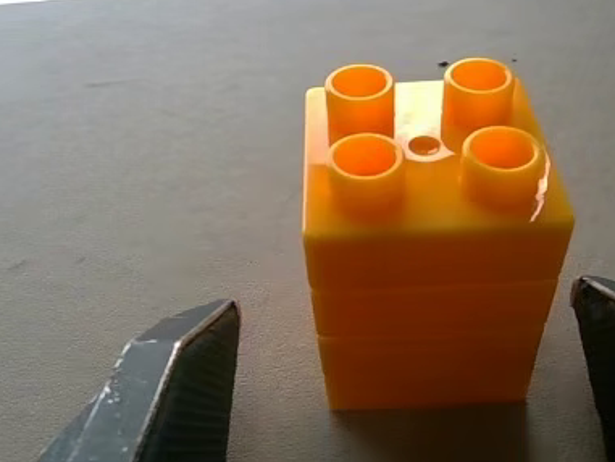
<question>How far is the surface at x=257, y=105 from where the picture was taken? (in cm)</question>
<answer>around 16 cm</answer>
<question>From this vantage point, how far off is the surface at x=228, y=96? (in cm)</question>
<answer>around 16 cm</answer>
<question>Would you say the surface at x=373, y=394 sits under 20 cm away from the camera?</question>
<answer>yes</answer>
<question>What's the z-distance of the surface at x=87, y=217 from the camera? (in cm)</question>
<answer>around 13 cm</answer>
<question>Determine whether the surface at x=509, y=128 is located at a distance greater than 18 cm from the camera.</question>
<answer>no</answer>
